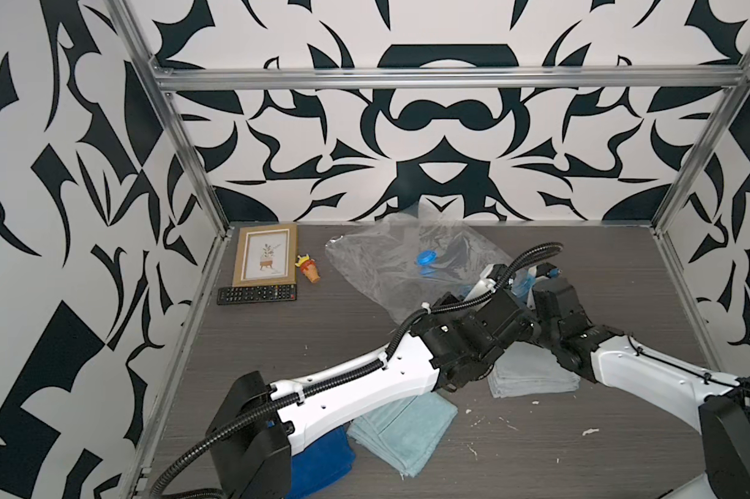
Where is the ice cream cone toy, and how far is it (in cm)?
(305, 262), 110.3 cm
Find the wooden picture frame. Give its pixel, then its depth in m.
(266, 254), 1.145 m
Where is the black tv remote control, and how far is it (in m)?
(225, 295), 1.051 m
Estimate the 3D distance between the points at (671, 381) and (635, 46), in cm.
69.3
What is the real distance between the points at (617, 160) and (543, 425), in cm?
66.1
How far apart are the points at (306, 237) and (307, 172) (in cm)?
17.0
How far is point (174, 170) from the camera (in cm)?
104.2
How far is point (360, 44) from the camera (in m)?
0.909
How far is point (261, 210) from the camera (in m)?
1.225
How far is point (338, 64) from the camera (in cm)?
93.5
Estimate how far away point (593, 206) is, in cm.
124.0
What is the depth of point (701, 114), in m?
1.023
